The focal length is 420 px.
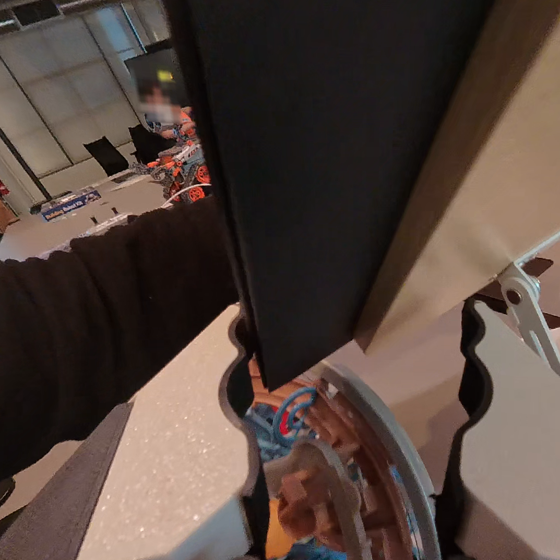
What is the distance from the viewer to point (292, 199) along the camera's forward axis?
7.5cm

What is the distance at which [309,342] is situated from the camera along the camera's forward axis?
5.50 inches

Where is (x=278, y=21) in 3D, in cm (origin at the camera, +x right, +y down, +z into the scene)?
(0.1, -2.7, 5.1)

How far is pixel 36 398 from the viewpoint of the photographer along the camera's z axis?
1.045 ft

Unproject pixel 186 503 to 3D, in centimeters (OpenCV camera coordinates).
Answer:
(-1.5, 3.7, 6.7)

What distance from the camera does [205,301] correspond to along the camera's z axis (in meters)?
0.347

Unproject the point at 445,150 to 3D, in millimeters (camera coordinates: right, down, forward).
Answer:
(31, -23, 76)

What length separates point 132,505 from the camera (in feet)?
0.223

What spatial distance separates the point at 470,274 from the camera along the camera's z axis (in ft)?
0.528

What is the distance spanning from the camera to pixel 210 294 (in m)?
0.347

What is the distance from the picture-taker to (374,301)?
5.32 inches

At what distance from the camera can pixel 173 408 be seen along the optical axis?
3.49 inches
